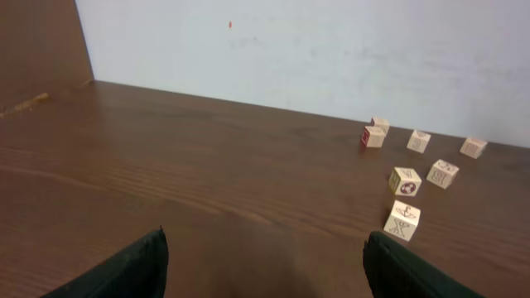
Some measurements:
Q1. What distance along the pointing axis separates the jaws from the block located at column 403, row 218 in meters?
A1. 0.170 m

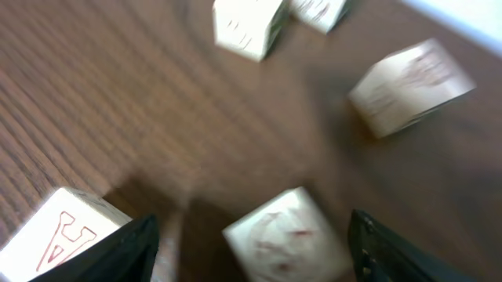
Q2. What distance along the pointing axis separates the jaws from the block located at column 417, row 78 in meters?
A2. 0.043 m

